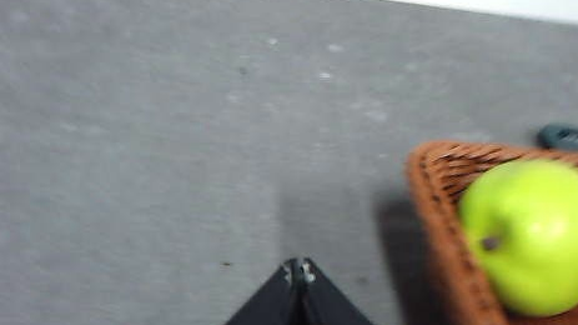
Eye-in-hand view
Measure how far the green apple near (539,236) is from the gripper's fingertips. My estimate: 0.159 metres.
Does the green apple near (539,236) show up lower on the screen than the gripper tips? No.
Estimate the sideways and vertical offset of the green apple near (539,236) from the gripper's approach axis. The gripper should go 0.102 metres right and 0.044 metres down.
